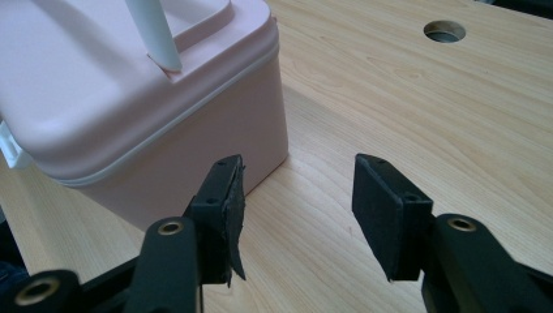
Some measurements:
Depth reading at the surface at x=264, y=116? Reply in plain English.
212mm or so.
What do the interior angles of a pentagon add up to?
540 degrees
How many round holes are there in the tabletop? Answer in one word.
One
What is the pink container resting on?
The pink container is resting on a light wooden table.
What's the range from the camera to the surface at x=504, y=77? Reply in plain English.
It's 305mm away.
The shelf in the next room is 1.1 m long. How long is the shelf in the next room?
The shelf in the next room is 1.1 m long.
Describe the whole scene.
A pale pink container with a lid and a light-coloured handle stands on a surface with a light wood grain. Two black gripper fingers reach in from the bottom of the view. There is a round hole in the surface towards the top right.
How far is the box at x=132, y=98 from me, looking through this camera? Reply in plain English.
Depth: 135mm.
